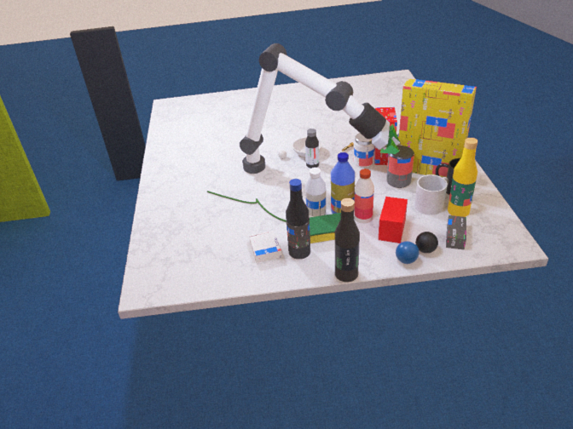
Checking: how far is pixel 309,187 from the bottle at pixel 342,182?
Approx. 0.09 m.
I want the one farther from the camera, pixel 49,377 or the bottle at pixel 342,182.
Pixel 49,377.
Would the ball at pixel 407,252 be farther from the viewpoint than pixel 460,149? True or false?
False.
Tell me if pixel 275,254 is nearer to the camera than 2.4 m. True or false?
True.
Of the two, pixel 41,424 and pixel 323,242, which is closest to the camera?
Pixel 323,242.
